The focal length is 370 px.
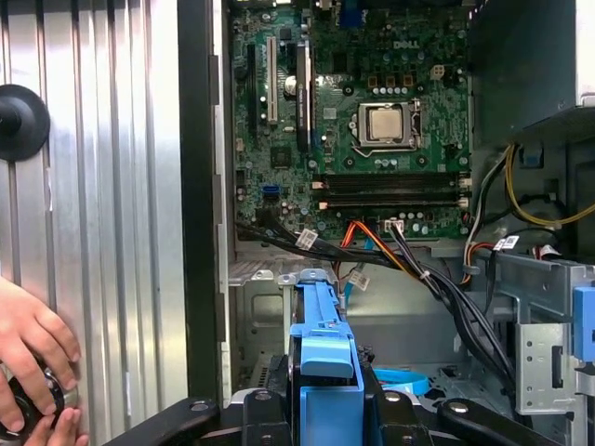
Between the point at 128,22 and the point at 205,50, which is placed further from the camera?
the point at 128,22

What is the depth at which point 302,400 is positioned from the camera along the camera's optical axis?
11.7 centimetres

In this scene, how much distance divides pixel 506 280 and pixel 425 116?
17.9 centimetres

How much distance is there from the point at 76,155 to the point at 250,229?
0.23 metres

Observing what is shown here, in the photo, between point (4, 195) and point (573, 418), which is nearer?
point (573, 418)

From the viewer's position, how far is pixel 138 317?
1.336 ft

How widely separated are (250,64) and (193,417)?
1.167ft

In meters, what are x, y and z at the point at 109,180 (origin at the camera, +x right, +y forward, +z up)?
(-0.209, 0.405, 0.052)

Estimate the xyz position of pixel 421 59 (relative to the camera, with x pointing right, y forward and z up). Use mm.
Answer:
(127, 373, 172)

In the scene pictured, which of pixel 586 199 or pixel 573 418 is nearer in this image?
pixel 573 418

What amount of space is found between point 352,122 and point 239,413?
1.065 ft

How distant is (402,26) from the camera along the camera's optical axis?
37.7 cm

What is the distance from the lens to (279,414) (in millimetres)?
99

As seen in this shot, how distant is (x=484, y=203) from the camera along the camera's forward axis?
37.9 cm

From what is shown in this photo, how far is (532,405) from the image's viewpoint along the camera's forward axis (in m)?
0.24

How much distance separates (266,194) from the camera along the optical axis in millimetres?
378

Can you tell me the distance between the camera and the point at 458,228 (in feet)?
1.25

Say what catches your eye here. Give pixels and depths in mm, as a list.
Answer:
- blue carrier (324, 348): 125 mm
